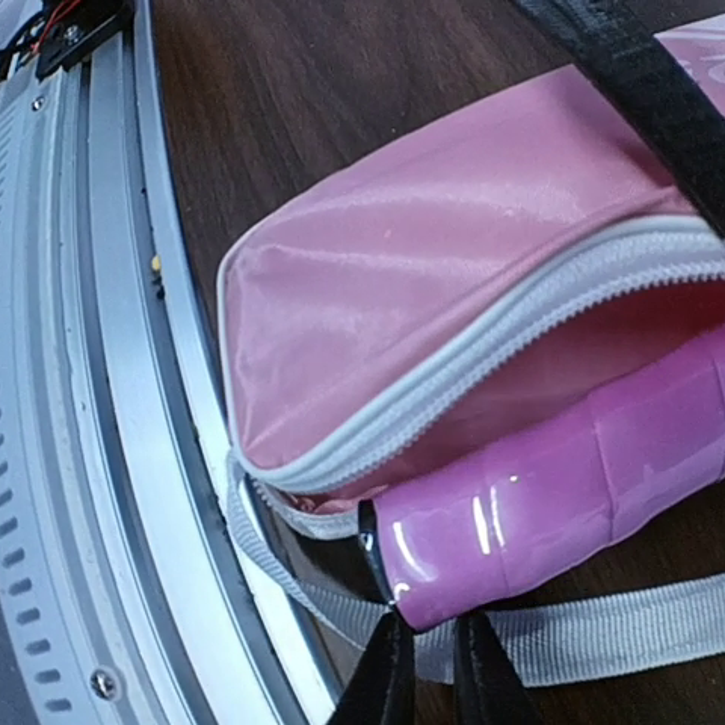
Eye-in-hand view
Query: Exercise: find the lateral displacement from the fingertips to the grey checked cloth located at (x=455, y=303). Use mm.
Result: The camera can't see the grey checked cloth from here.
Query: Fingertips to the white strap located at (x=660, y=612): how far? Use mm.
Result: around 52 millimeters
